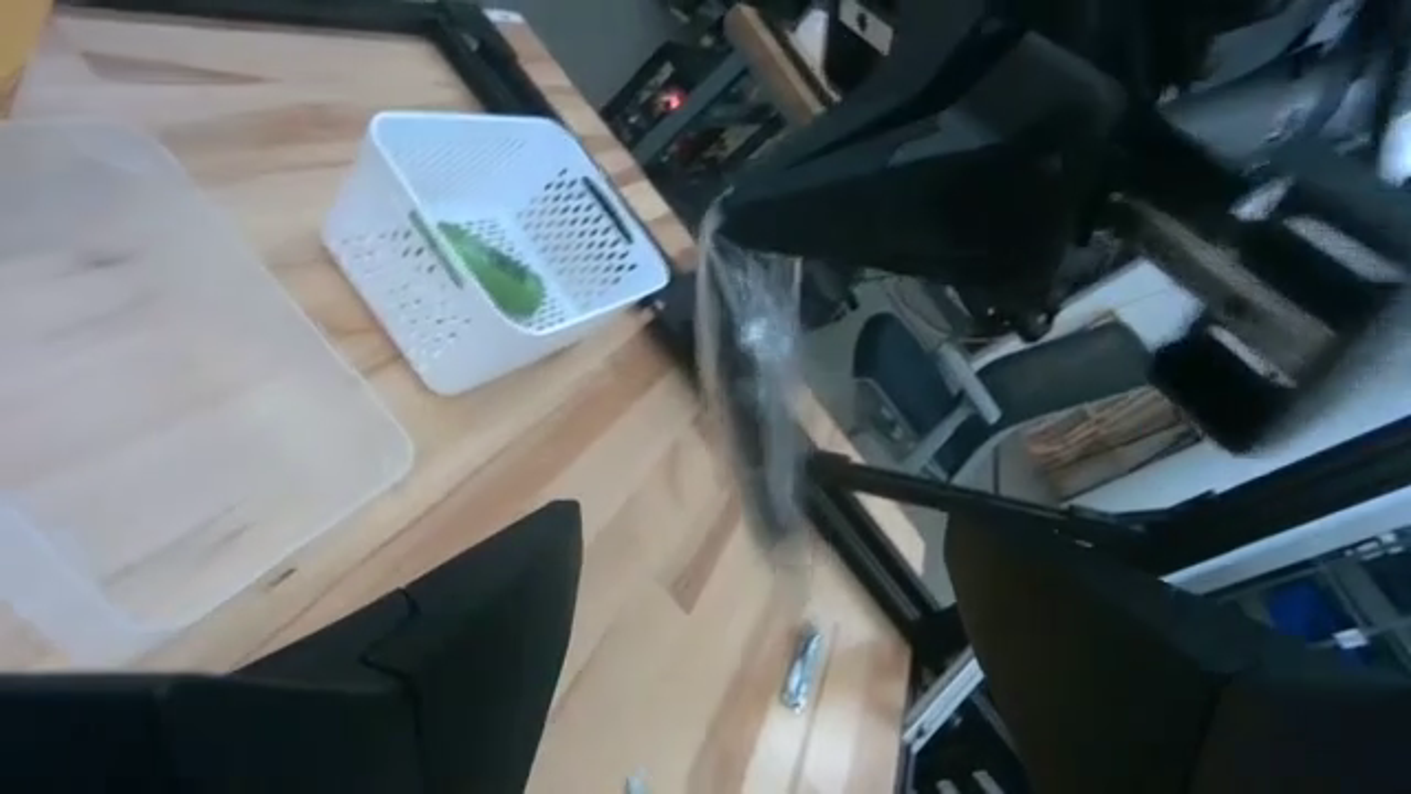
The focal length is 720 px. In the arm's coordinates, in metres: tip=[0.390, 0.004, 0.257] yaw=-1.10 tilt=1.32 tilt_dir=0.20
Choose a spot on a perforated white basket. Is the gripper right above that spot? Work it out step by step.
Perforated white basket: pixel (397, 279)
Going straight down, the gripper lands: below the image
Gap right in the image ~ -0.041 m
Gap up in the image ~ 0.274 m
Image right, in the arm's axes = (cos(yaw), sin(yaw)) = (cos(-1.10), sin(-1.10)) = (0.454, -0.891)
Image up, in the arm's axes = (-sin(yaw), cos(yaw)) = (0.891, 0.454)
Move = gap right * image right + gap up * image up = -0.041 * (0.454, -0.891) + 0.274 * (0.891, 0.454) = (0.226, 0.161) m
Target = tip + move = (0.390, 0.004) + (0.226, 0.161) = (0.616, 0.165) m
Distance to move = sqrt(0.226**2 + 0.161**2) = 0.277 m
Lined up (within 0.02 m)? 0.277 >= 0.02, so no
